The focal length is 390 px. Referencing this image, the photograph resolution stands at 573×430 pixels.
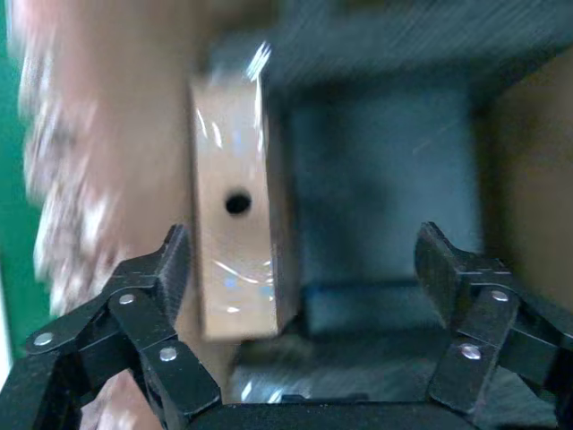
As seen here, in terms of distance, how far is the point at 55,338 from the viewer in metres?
0.096

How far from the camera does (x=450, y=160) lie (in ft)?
1.071

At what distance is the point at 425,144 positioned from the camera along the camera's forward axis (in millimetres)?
327

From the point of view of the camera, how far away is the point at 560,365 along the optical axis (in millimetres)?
100

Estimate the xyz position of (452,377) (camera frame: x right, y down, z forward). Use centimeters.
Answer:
(3.5, 3.4, 8.1)

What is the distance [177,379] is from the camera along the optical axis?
8.2cm

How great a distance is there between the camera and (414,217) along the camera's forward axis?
0.333 metres

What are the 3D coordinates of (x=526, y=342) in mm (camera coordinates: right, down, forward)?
(64, 34, 104)

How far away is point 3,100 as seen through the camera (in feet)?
1.209

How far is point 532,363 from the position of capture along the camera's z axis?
105 mm

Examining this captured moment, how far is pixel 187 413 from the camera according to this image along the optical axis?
7.4 centimetres
